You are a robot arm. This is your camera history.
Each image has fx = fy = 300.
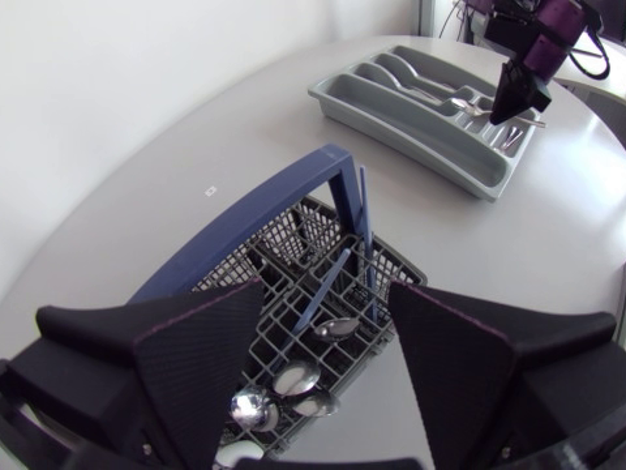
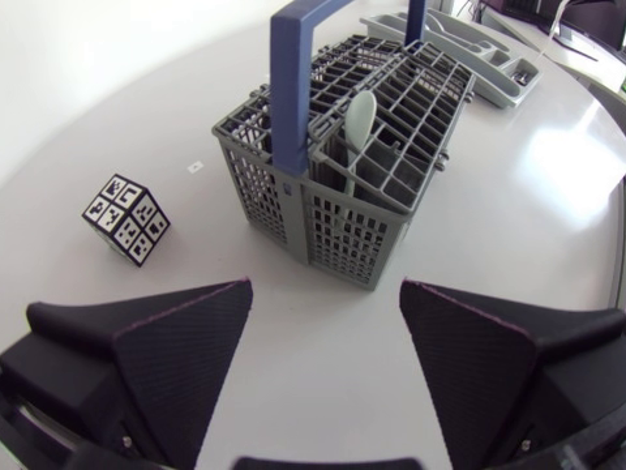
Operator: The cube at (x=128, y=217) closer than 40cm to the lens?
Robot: yep
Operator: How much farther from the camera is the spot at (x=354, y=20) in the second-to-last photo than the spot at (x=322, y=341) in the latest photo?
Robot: 56.6cm
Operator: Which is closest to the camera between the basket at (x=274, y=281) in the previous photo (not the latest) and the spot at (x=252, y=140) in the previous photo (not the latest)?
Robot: the basket at (x=274, y=281) in the previous photo (not the latest)
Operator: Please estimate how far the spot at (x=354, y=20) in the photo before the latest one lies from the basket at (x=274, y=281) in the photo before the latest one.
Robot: 96.0cm
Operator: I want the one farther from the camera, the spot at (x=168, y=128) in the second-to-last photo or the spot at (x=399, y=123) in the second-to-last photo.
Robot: the spot at (x=168, y=128) in the second-to-last photo
